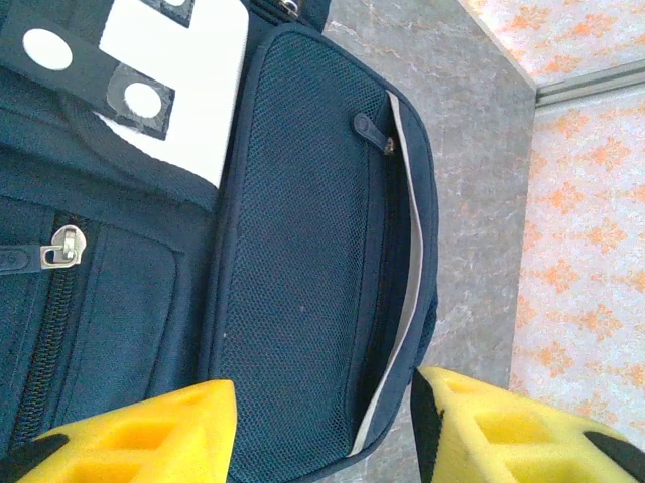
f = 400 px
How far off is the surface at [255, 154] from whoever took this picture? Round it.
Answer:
around 19 centimeters
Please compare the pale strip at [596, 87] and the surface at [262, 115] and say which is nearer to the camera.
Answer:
the surface at [262, 115]
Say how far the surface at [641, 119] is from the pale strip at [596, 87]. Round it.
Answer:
around 9 centimeters
